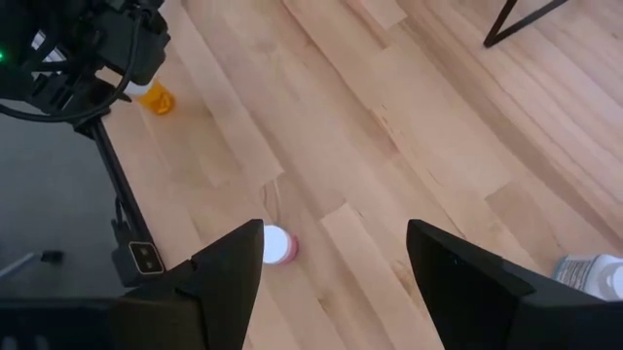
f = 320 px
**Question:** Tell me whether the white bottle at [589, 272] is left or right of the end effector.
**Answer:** right

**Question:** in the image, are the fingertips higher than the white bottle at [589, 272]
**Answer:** yes

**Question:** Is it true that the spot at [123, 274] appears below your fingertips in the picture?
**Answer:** yes

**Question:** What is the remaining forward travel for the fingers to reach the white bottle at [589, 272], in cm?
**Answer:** 14.9

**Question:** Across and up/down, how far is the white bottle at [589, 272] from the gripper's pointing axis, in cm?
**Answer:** 25.2 right; 13.2 down

